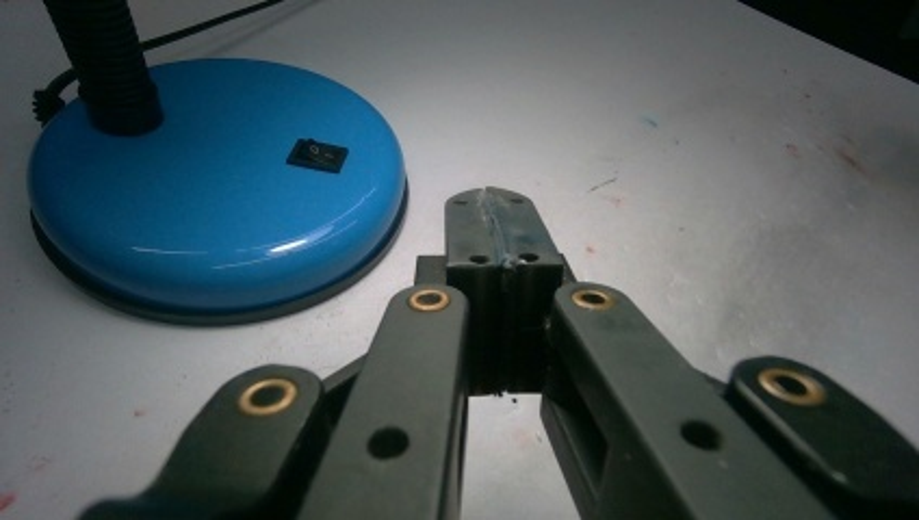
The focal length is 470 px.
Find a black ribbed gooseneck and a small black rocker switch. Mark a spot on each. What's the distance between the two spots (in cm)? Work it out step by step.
Black ribbed gooseneck: pixel (102, 59), depth ≈ 15.9 cm
Small black rocker switch: pixel (319, 154), depth ≈ 19.2 cm
Gap in the image plane ≈ 6.9 cm
Depth gap = 19.2 - 15.9 = 3.3 cm
Straight-line distance = √(gap in the image plane² + depth gap²) = √(6.9² + 3.3²) = 7.6 cm
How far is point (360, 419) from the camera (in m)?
0.055
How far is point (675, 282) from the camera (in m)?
0.220
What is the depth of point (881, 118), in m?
0.385
